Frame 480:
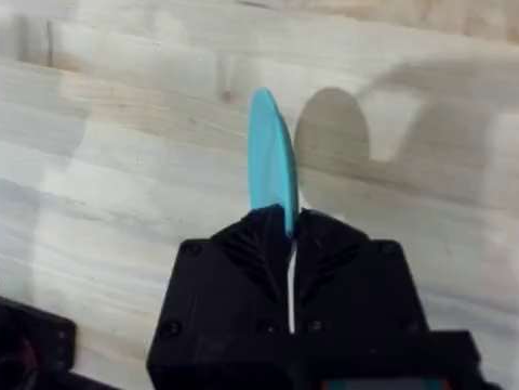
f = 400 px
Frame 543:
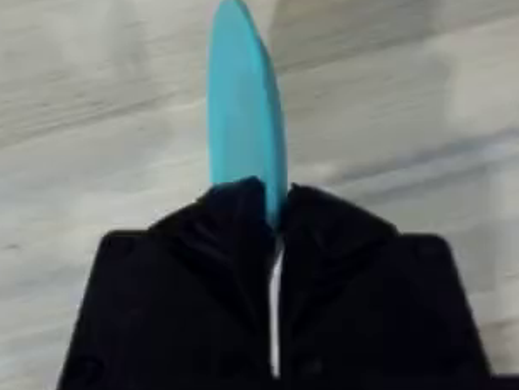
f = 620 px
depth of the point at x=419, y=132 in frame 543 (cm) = 45.0
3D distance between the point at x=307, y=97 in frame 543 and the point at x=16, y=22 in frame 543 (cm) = 21.1
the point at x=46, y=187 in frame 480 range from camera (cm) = 46.5
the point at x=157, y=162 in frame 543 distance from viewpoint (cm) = 45.7
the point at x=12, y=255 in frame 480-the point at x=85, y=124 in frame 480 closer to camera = point at x=85, y=124 in frame 480
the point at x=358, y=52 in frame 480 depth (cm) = 33.9
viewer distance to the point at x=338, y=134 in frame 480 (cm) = 36.0
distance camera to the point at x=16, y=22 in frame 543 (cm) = 43.0
